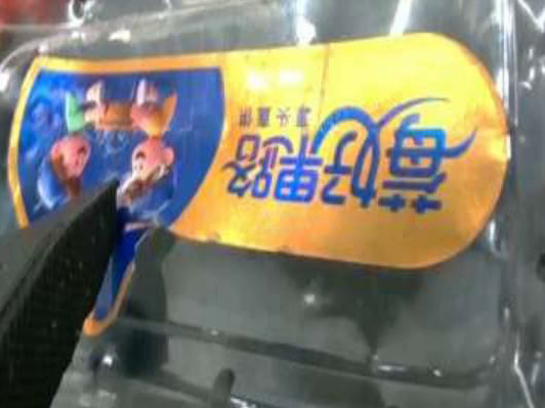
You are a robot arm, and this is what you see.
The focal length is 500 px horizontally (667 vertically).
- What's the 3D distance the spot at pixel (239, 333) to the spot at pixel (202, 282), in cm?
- Approx. 1.8 centimeters.
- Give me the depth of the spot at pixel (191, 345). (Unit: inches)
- Approx. 5.9 inches.
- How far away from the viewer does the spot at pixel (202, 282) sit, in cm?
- Approx. 15.4 centimeters.
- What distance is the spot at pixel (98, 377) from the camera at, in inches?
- Approx. 6.2 inches.
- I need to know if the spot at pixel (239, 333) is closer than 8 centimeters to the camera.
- No.
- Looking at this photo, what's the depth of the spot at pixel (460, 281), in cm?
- Approx. 12.3 centimeters.
